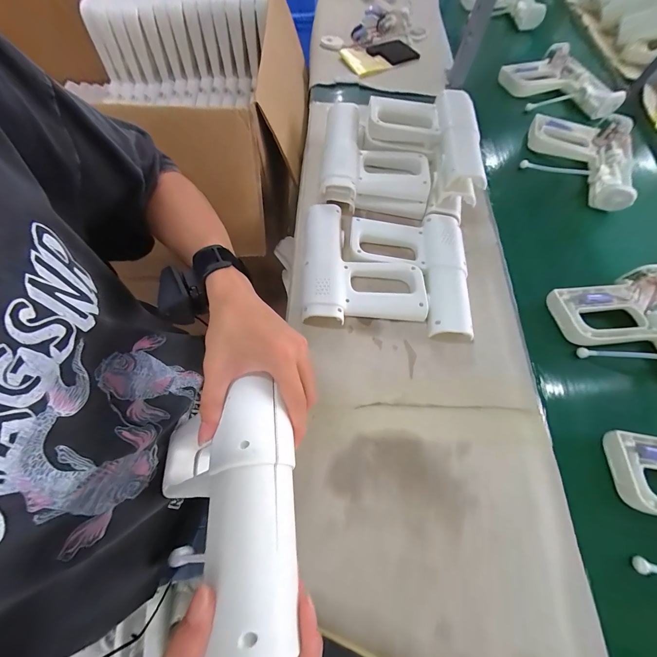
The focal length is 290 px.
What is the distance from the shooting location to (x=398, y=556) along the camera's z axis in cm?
30.6

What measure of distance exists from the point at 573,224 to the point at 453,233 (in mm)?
289

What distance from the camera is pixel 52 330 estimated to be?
211mm

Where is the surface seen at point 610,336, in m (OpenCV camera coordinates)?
(0.396, 0.011, 0.410)

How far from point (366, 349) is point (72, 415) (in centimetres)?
31.6

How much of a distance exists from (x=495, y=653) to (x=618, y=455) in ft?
0.84

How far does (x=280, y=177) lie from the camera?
0.54 metres

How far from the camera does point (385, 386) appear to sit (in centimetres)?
39.3

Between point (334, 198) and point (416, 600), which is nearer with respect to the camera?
point (416, 600)

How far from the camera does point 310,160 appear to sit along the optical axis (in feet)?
1.87

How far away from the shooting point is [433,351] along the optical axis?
0.41 metres

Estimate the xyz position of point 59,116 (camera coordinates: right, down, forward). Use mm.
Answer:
(-217, -171, 235)

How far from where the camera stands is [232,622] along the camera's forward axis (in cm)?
16.3

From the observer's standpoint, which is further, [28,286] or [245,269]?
[245,269]

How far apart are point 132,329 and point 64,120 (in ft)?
0.61

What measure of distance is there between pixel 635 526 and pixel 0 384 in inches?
24.21

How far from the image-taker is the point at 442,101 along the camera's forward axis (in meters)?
0.51

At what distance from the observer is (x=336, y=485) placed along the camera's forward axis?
34.2 cm

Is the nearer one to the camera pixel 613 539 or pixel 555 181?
pixel 613 539

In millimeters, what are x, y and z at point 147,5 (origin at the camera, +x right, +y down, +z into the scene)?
(-354, -632, 569)

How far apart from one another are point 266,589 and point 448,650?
23.5 centimetres

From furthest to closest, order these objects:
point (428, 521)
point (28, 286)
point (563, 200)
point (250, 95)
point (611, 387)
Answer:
1. point (250, 95)
2. point (563, 200)
3. point (611, 387)
4. point (428, 521)
5. point (28, 286)

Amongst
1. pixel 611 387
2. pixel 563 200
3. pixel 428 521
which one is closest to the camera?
pixel 428 521
